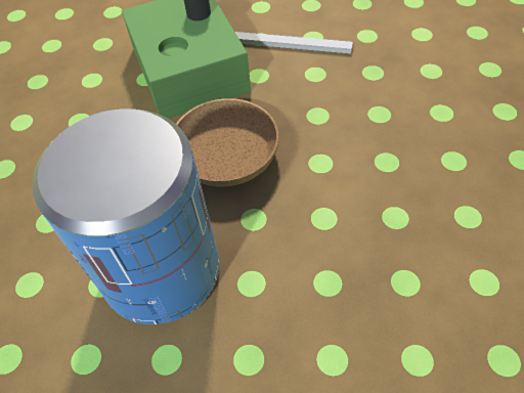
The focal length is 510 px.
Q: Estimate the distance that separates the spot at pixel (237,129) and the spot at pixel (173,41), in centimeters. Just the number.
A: 8.8
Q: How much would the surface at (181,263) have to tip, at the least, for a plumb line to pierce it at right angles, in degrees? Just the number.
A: 90
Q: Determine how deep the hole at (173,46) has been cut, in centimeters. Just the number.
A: 0.6
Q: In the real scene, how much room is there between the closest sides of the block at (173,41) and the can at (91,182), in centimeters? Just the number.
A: 9.4
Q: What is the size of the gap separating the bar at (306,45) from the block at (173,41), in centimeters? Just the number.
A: 0.4
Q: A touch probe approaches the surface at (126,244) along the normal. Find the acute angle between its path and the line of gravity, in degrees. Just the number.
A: 90
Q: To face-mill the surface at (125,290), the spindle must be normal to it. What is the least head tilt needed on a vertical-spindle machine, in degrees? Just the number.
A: 90
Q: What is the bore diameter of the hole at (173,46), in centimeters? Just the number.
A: 2.3
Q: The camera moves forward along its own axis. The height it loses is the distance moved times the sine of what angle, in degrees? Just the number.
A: 55
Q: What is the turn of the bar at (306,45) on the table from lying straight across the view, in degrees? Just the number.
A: 12
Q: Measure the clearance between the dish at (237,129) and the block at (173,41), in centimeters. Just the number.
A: 1.6
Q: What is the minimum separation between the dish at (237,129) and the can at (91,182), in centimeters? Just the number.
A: 2.5
